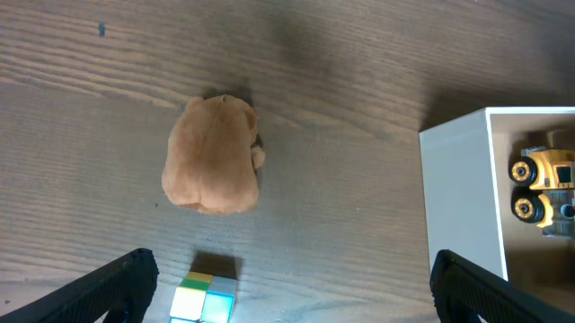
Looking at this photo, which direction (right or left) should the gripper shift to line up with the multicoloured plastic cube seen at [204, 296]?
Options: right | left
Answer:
left
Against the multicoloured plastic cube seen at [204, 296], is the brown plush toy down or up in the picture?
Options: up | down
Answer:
up
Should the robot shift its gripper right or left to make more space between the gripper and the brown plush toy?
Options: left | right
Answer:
right
